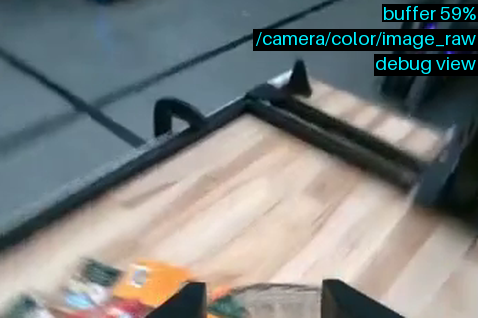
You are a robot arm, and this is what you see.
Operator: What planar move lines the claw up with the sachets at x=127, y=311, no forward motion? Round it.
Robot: 11 cm left, then 19 cm down
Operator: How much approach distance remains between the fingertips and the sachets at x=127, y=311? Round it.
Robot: approximately 31 cm
